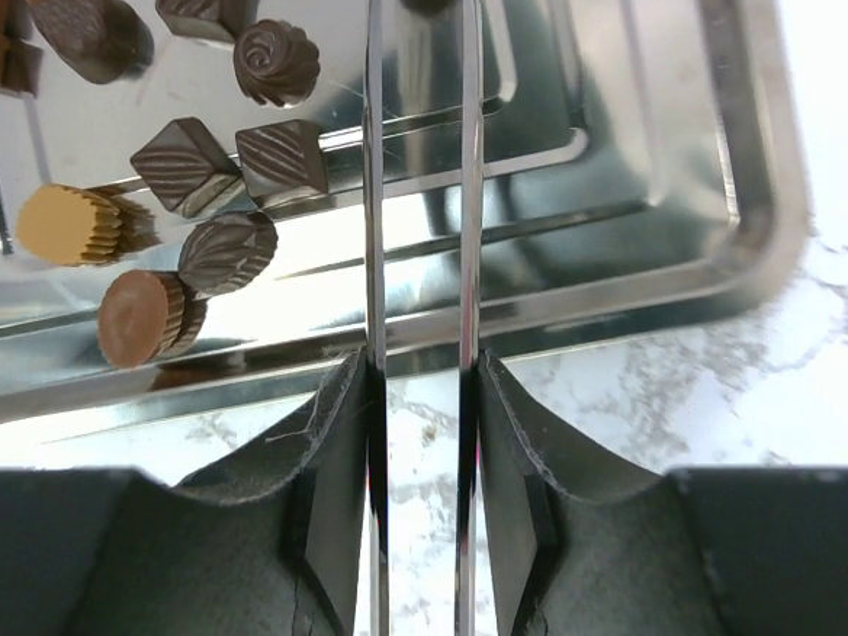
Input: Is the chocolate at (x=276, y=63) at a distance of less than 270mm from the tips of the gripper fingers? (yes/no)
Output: Yes
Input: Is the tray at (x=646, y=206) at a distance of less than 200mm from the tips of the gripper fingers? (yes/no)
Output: Yes
